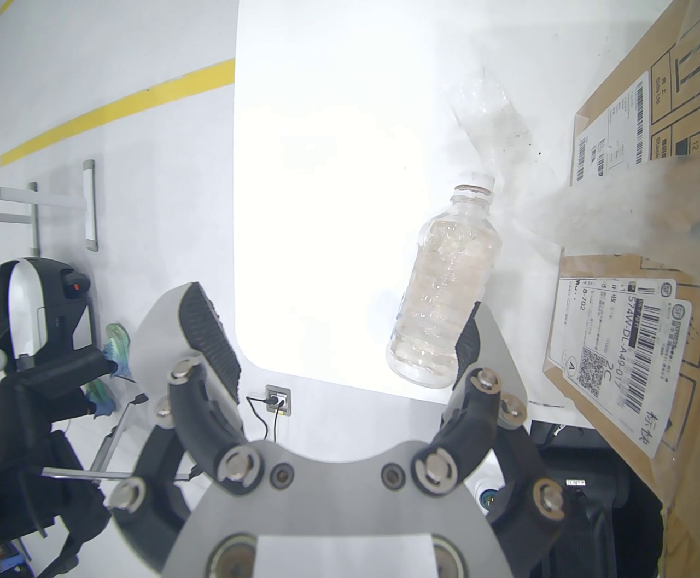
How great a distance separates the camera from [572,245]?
0.21 m

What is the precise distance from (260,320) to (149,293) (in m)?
1.21

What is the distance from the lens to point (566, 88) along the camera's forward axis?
20.9 centimetres

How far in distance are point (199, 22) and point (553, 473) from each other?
1.93 meters

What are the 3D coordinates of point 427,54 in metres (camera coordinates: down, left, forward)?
(-0.230, -0.084, 0.242)

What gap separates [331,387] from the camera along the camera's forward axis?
38.49 inches

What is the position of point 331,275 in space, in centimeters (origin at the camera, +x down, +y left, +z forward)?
(-1.8, 1.1, 29.8)

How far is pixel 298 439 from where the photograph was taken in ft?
3.43

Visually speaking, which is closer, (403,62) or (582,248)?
(582,248)

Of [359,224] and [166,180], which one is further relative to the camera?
[166,180]

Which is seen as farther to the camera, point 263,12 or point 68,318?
point 68,318

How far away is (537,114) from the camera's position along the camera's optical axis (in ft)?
0.72

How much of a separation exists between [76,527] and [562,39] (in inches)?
70.30

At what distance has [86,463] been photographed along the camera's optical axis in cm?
155.7

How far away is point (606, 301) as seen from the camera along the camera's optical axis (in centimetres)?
15.4

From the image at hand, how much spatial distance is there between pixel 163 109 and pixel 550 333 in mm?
1564

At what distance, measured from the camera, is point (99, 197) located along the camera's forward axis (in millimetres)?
1290

